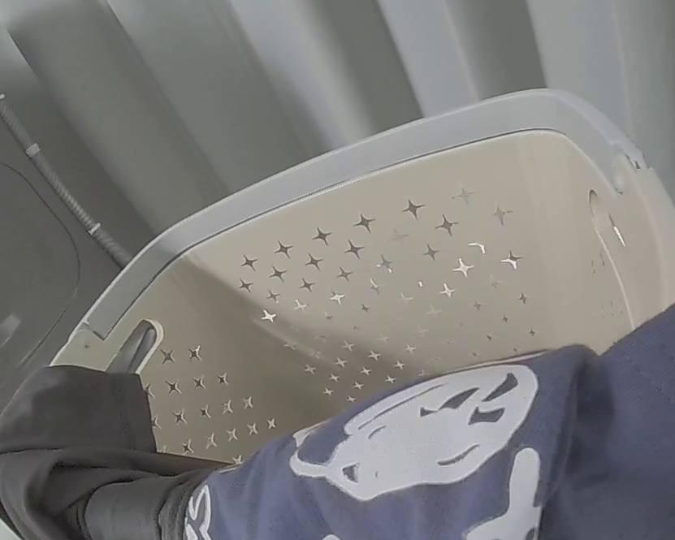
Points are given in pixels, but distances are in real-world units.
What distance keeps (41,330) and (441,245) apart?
545 mm

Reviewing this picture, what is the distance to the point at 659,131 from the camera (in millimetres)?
481

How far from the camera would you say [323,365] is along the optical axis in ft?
1.481

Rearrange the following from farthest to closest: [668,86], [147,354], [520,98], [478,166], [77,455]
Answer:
[668,86]
[147,354]
[478,166]
[520,98]
[77,455]

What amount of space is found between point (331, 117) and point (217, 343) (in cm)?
38.4

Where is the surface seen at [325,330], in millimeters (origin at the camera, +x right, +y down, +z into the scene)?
(-13, 59, 420)

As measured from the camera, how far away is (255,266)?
395mm

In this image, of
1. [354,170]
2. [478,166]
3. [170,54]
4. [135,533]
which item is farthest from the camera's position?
[170,54]

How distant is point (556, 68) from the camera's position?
1.730 ft

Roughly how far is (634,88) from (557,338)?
0.382 m

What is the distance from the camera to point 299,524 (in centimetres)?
8.4

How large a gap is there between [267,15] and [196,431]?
1.824 ft

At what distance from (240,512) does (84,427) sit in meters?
0.199

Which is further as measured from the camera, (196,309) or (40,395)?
(196,309)

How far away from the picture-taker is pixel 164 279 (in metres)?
0.393

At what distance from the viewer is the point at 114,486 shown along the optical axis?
18.3cm

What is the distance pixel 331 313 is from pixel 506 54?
16.13 inches

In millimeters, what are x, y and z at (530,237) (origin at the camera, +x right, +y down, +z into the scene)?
(136, -28, 286)

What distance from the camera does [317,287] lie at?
0.390m

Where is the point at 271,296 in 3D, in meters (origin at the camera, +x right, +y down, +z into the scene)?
(-0.063, 0.024, 0.411)

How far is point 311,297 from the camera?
0.397 metres

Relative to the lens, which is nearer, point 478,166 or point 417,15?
point 478,166

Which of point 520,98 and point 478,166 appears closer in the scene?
point 520,98
